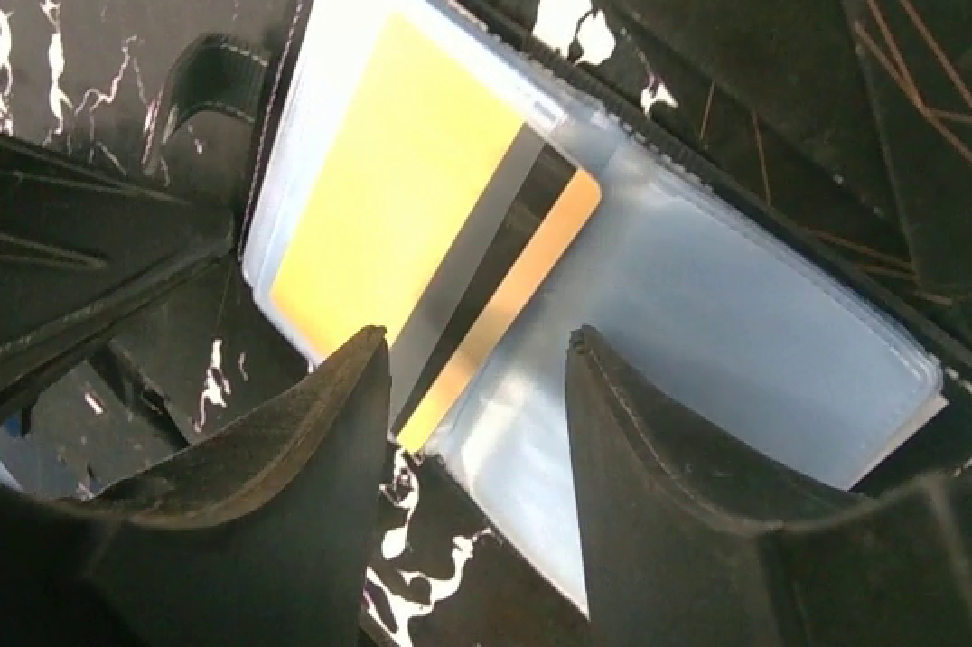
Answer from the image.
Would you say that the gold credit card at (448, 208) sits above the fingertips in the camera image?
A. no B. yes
B
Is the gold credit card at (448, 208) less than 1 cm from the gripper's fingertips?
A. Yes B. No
B
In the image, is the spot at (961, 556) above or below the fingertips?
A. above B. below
B
